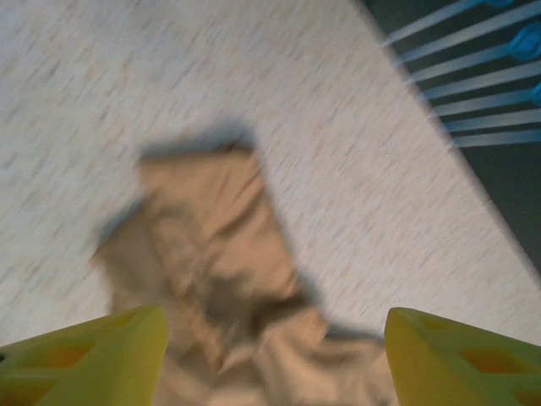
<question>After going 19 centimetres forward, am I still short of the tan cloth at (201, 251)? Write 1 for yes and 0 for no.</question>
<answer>0</answer>
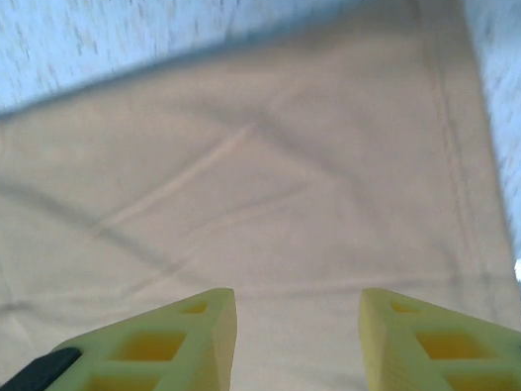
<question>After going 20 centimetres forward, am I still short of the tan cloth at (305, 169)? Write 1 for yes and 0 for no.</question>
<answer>0</answer>
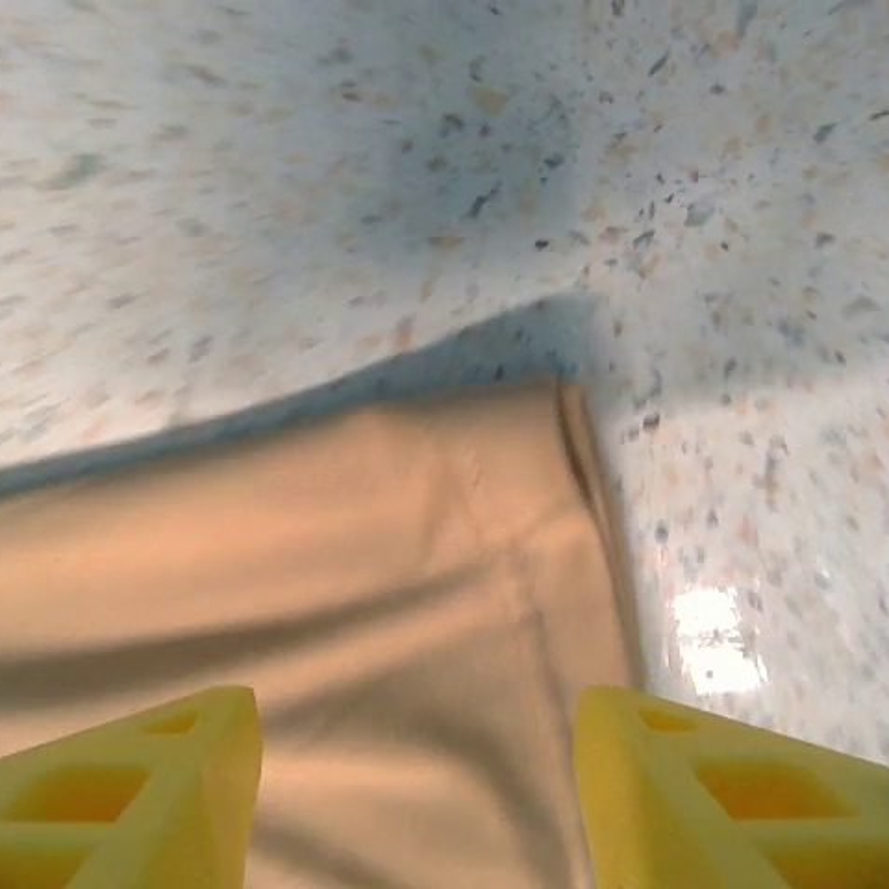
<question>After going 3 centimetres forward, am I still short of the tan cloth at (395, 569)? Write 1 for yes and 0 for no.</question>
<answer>1</answer>
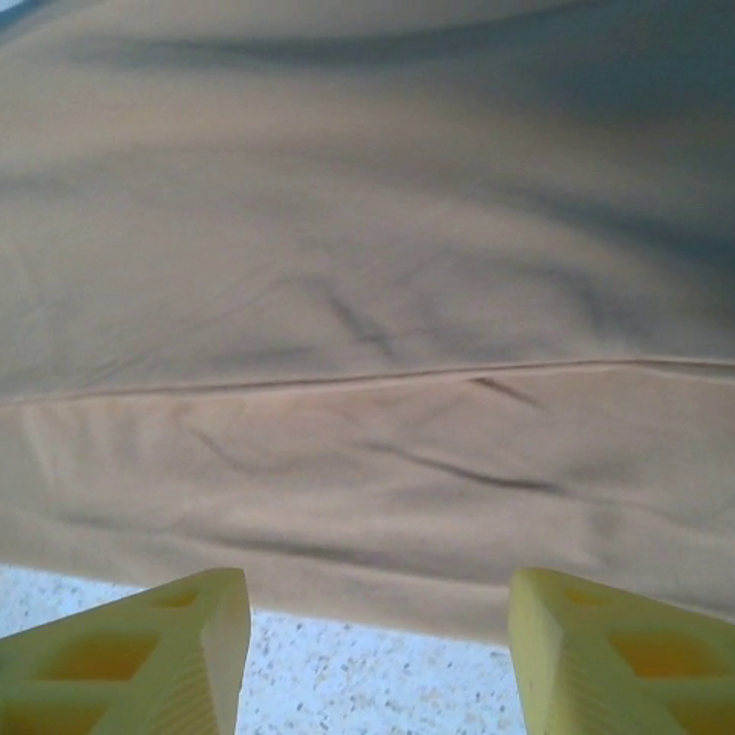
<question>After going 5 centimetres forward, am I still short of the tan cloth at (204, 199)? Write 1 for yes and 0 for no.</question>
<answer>1</answer>
